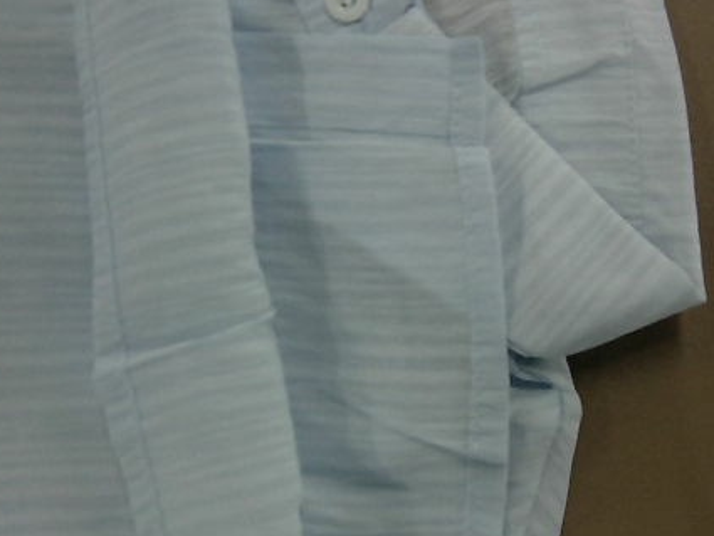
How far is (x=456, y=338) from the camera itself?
19.1 centimetres

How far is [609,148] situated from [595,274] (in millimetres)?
36

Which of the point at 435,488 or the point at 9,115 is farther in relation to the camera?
the point at 9,115

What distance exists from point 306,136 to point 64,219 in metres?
0.067

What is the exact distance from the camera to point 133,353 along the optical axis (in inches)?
7.76

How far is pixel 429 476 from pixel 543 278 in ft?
0.185

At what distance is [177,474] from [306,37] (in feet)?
0.386

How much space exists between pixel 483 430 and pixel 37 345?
11.5 cm

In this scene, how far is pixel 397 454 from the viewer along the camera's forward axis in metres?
0.194

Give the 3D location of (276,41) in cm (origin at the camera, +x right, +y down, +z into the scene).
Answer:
(-2.2, -6.1, 21.1)

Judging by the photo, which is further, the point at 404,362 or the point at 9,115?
the point at 9,115

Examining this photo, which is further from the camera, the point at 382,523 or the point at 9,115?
the point at 9,115

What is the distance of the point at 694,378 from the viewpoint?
0.197 meters

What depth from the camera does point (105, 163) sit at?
203 mm

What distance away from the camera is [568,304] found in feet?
0.611

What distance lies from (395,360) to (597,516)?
0.066 metres

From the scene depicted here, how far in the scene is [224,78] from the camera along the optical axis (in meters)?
0.200

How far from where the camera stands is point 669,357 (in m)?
0.198

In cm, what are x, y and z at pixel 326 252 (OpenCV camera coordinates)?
(-0.8, -0.4, 20.1)

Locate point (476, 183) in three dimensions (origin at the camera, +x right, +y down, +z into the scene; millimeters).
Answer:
(30, -21, 193)

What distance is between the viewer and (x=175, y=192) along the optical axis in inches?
7.77
